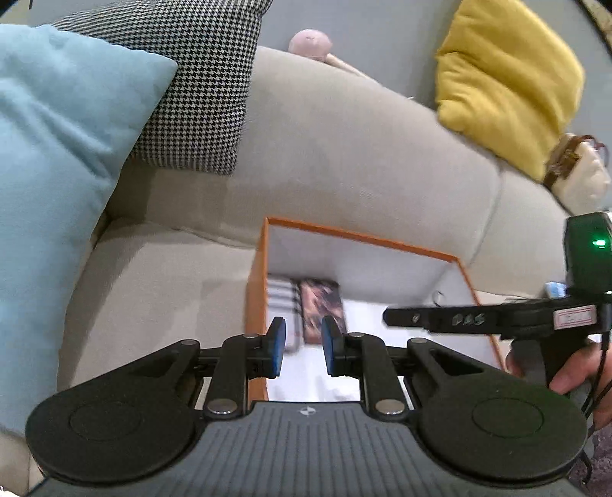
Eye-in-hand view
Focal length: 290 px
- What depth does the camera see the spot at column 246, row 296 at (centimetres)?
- About 36.5 centimetres from the camera.
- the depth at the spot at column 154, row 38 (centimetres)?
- I'd say 21.2 centimetres.
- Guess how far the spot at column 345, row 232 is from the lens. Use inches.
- Somewhere near 12.8 inches.
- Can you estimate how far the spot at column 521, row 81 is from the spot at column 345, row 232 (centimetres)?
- Around 50.0 centimetres.
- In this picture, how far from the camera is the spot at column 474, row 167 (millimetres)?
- The depth is 452 millimetres.
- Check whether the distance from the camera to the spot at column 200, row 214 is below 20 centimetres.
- No.
